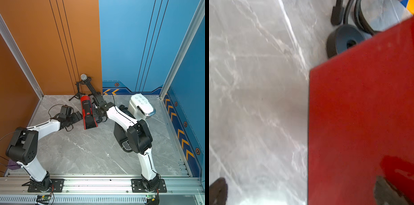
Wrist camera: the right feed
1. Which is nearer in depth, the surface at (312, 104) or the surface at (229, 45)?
The nearer one is the surface at (229, 45).
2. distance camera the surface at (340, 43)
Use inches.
7.4 inches.
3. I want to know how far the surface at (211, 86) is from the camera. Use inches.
5.2 inches, roughly.
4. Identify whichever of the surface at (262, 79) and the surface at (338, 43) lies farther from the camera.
the surface at (338, 43)
